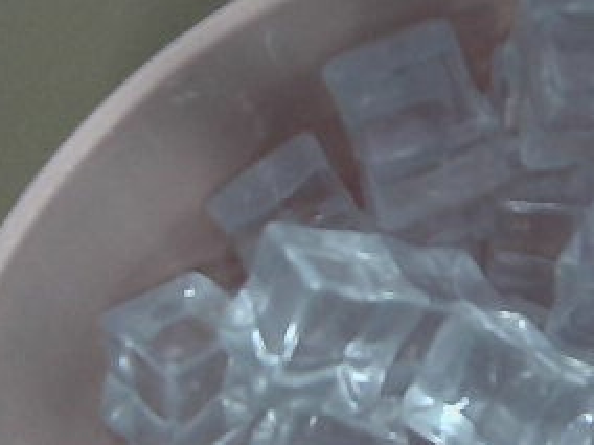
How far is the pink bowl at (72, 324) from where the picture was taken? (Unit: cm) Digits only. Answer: 16.0
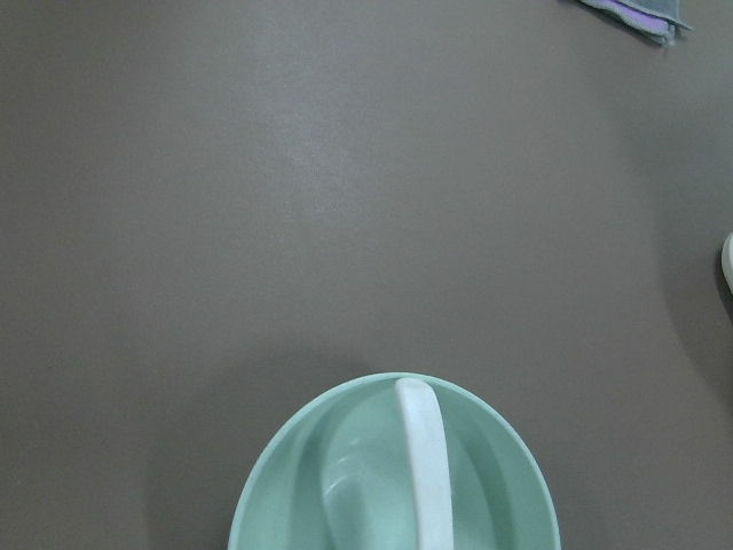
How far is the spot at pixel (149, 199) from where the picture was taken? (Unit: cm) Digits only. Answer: 27.1
